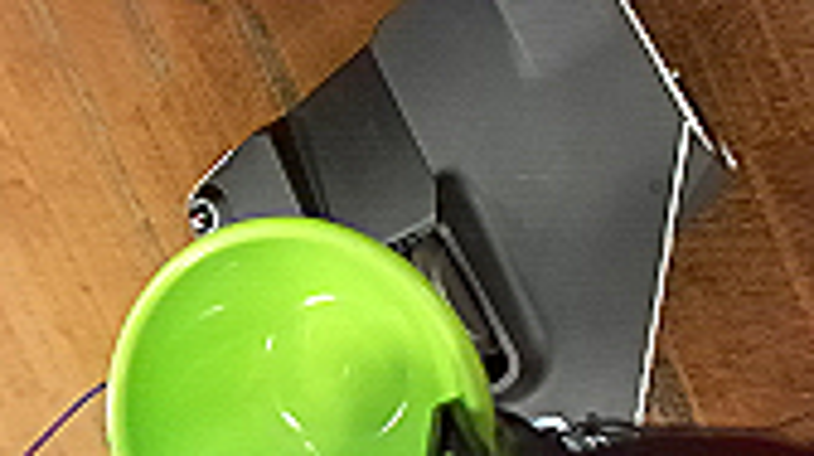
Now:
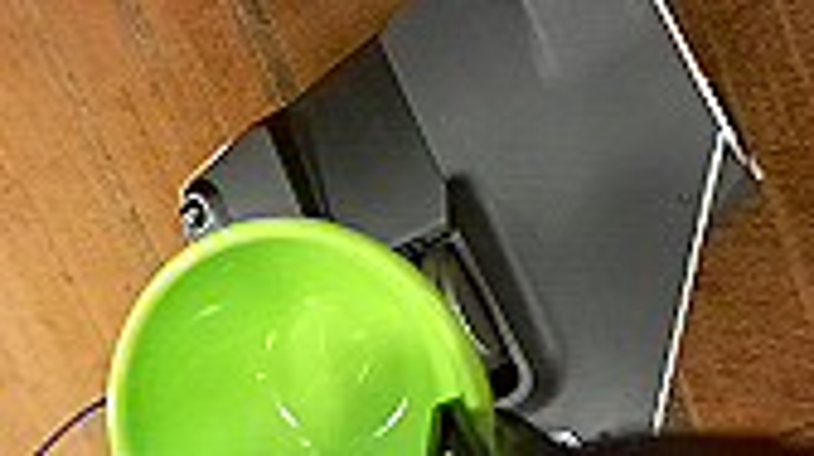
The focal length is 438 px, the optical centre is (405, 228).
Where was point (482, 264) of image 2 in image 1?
[471, 259]
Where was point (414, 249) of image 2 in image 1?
[407, 244]
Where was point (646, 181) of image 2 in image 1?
[621, 172]
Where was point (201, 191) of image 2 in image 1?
[208, 196]
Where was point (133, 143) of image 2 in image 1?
[146, 156]
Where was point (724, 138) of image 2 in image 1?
[690, 127]
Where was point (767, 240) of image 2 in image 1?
[758, 230]
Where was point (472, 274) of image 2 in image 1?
[462, 268]
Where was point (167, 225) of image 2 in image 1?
[178, 234]
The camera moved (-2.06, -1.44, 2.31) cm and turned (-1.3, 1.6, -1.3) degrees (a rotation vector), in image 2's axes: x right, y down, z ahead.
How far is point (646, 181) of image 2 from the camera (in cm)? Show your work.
In image 1: (621, 172)
Lens distortion: small
Corrected for the turn = (621, 172) rotated by (1.3, -1.6, 1.3) degrees = (608, 167)
Shift in x = 608 − 646 = -38 px
Pixels from centre = 608 − 405 = 203 px
Depth = (focal length × move right − pixels from centre × move ahead) ÷ shift = (438 × (-2.06) − 203 × 2.31) ÷ (-38) = (-902.28 − 468.93) ÷ (-38) = -1371.21 ÷ (-38) = 36.1 cm
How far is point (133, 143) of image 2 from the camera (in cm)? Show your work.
In image 1: (146, 156)
Lens distortion: small
Corrected for the turn = (146, 156) rotated by (1.3, -1.6, 1.3) degrees = (130, 138)
Shift in y = 138 − 143 = -5 px, too small to triangulate
Depth ≈ 105.4 cm
